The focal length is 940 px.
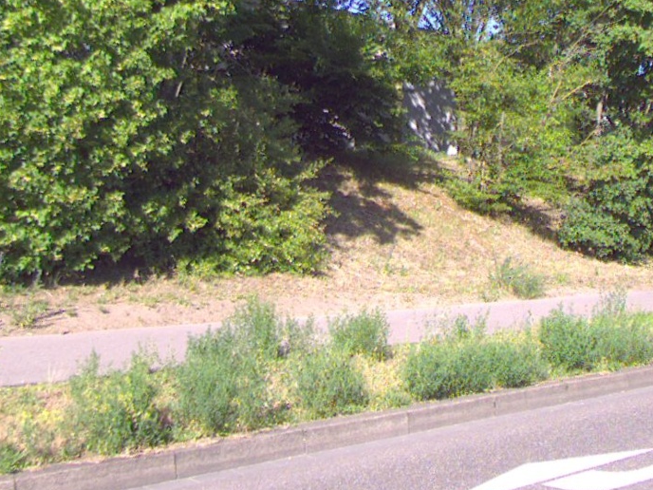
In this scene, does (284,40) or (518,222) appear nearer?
(284,40)

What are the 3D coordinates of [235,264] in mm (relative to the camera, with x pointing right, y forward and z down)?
(-1214, 12540, 246)

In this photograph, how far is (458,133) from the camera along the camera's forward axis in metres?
24.0

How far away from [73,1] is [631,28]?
10.7 meters

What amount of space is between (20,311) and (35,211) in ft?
3.66

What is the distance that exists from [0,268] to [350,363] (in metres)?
4.07

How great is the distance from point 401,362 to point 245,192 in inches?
216

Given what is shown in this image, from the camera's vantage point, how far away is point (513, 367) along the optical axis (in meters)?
7.91

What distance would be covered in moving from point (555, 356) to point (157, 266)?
542cm

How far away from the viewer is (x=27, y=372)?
24.3 feet

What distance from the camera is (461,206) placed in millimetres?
18296

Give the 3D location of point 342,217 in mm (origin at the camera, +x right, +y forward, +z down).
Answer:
(261, 15749, -446)

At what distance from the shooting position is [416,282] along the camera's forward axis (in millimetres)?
13818

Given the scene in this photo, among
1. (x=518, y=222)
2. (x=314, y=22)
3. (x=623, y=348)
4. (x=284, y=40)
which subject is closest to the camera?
(x=623, y=348)

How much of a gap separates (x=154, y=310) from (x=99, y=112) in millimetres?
2209

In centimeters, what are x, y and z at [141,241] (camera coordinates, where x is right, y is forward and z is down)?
(-229, 1162, -4)

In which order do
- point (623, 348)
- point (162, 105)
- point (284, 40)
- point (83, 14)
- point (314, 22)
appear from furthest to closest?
1. point (284, 40)
2. point (314, 22)
3. point (162, 105)
4. point (83, 14)
5. point (623, 348)

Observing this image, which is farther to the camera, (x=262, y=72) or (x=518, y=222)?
(x=518, y=222)

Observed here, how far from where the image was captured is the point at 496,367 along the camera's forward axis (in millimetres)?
7991

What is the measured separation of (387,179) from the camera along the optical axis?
18.4 metres

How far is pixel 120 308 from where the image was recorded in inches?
409

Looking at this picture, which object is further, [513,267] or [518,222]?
[518,222]

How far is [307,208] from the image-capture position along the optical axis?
13.2 meters
